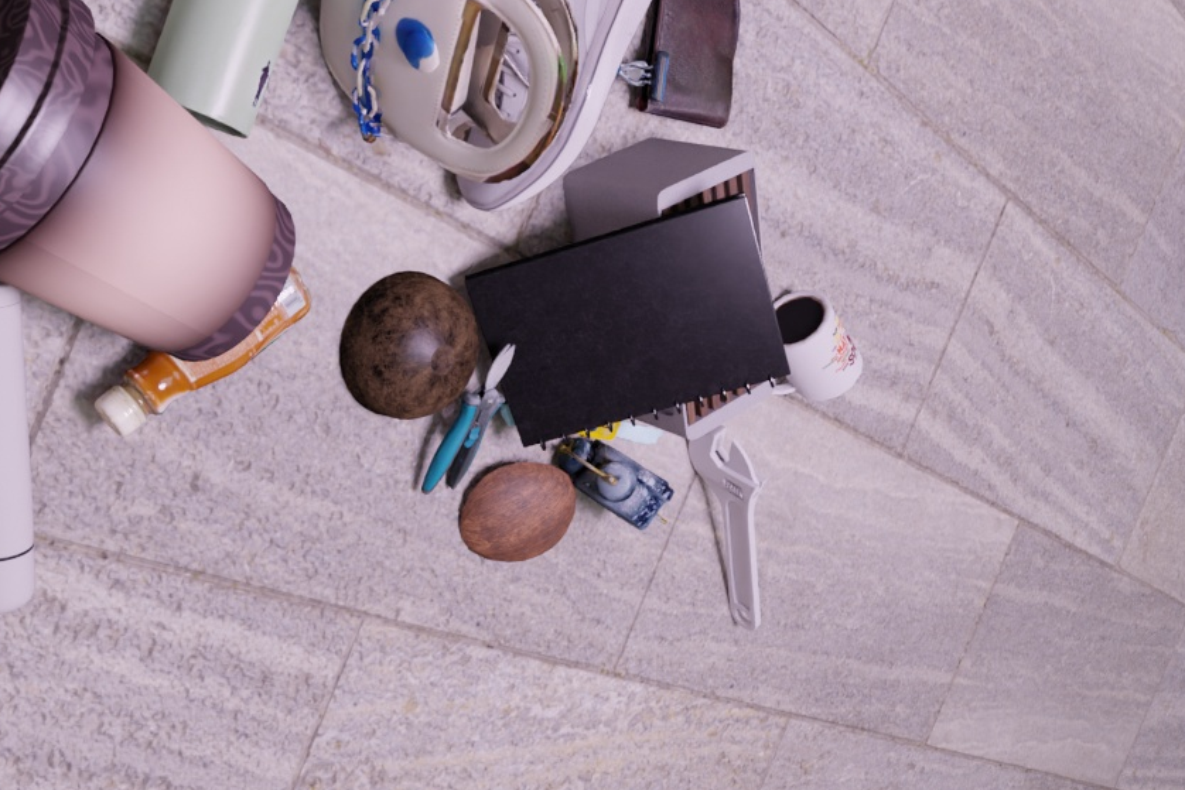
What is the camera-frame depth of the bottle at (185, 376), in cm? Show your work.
Edge pixels: (102, 419), (309, 292)
Real size parallel to the image plane ≈ 17.1 cm
Size in pixels = sqrt((309 - 102)^2 + (419 - 292)^2) = 243 px
Focal length ≈ 1300 px
Depth = focal length * real size / size in pixels = 1300 * 17.1 / 243 = 91.5 cm
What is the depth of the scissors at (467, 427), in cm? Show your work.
Edge pixels: (512, 344), (430, 493)
Real size parallel to the image plane ≈ 14.2 cm
Size in pixels = sqrt((512 - 430)^2 + (493 - 344)^2) = 170 px
Depth = focal length * real size / size in pixels = 1300 * 14.2 / 170 = 108.6 cm
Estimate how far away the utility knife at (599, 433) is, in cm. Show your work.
Edge pixels: (498, 417), (662, 436)
Real size parallel to the image plane ≈ 15.2 cm
Size in pixels = sqrt((662 - 498)^2 + (436 - 417)^2) = 165 px
Depth = focal length * real size / size in pixels = 1300 * 15.2 / 165 = 119.8 cm
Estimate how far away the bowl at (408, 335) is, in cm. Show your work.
Edge pixels: (408, 270), (408, 419)
Real size parallel to the image plane ≈ 11.9 cm
Size in pixels = 419 - 270 = 149 px
Depth = focal length * real size / size in pixels = 1300 * 11.9 / 149 = 103.8 cm
